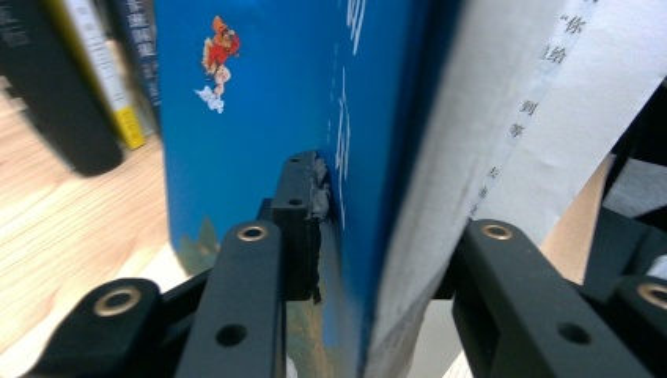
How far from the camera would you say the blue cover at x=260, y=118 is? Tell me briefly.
0.145 metres.
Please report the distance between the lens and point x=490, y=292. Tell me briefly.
Looks like 0.060 metres.
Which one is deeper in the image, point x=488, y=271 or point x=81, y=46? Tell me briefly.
point x=81, y=46
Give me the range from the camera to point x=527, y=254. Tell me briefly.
Roughly 0.067 metres from the viewpoint.
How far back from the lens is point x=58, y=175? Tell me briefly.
0.275 metres from the camera.
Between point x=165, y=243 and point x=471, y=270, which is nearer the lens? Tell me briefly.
Point x=471, y=270 sits closer.
